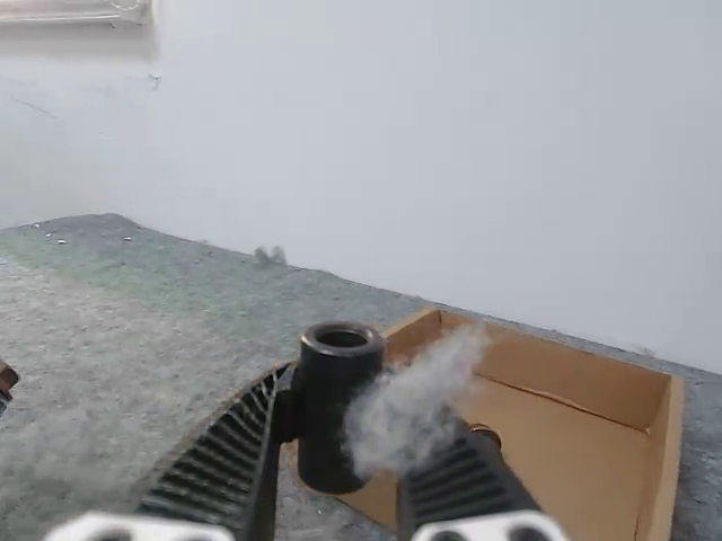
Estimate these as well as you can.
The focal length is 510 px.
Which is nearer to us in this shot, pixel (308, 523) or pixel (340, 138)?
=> pixel (308, 523)
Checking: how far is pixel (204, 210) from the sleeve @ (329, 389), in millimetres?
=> about 509mm
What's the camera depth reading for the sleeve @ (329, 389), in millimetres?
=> about 111mm
